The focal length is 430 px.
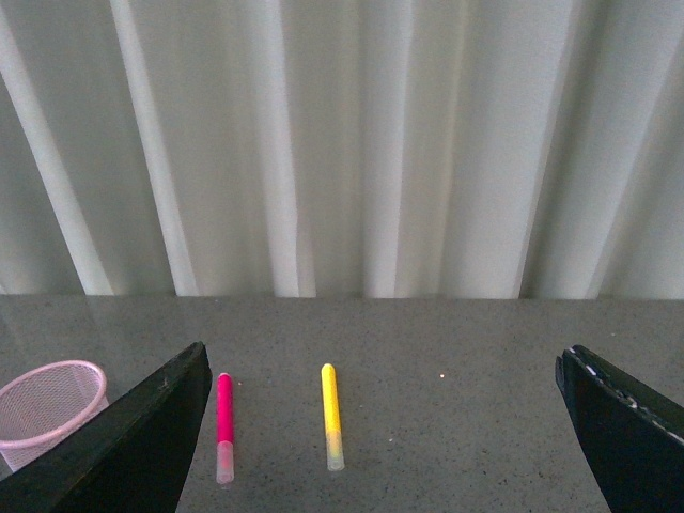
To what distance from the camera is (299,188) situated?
0.576m

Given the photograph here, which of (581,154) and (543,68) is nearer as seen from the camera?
(543,68)

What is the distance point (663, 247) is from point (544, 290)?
0.571 feet

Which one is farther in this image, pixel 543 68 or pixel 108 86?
pixel 108 86

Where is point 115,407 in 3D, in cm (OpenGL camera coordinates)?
(-4.0, -2.6, -7.5)

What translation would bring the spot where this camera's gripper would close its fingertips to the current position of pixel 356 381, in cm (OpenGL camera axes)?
(0.9, -11.9, -40.5)

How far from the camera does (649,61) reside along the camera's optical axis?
1.601 feet

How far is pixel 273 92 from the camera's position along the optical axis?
51.4 centimetres

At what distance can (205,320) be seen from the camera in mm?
616

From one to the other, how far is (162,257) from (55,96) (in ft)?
0.865

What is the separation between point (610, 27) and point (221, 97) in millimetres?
485

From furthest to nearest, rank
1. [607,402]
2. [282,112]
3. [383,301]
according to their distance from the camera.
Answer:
[383,301]
[282,112]
[607,402]

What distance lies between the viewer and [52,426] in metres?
0.395

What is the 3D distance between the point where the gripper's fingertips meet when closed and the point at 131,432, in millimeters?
53

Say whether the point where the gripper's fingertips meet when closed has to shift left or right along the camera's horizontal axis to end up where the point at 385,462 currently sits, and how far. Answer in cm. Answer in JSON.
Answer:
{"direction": "right", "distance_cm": 3.3}

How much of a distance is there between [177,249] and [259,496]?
1.221 feet

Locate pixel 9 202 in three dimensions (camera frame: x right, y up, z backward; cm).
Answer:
(-48.7, 8.7, -61.6)

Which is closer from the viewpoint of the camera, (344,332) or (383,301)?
(344,332)

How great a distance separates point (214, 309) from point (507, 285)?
449mm

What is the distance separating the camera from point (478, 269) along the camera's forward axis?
66.0cm

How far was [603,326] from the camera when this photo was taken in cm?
59.4

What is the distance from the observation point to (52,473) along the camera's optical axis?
6.1 cm

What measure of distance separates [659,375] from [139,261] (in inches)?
29.38

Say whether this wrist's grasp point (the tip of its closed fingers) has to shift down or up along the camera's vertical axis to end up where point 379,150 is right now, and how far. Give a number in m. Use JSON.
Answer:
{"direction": "up", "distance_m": 0.171}

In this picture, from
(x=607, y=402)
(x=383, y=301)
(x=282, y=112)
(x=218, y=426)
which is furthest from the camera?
(x=383, y=301)

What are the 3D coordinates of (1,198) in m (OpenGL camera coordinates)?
(-0.492, 0.092, -0.608)

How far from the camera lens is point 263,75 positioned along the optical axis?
51.4 centimetres
